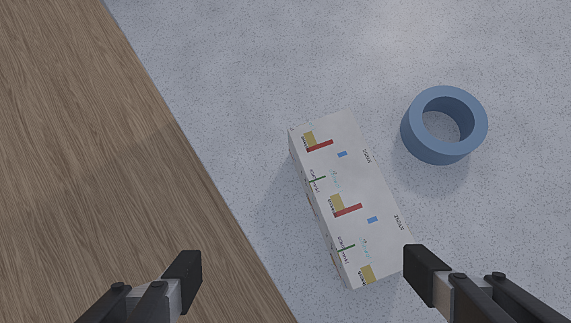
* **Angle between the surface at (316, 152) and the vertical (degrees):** 90°
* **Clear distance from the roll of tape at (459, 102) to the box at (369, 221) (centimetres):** 8.6 centimetres
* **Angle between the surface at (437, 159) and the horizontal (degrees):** 90°
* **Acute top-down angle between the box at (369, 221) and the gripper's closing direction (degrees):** 71°
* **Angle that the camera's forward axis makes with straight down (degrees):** 19°
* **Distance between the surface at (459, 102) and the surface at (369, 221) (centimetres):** 25.3 centimetres
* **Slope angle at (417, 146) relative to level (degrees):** 90°
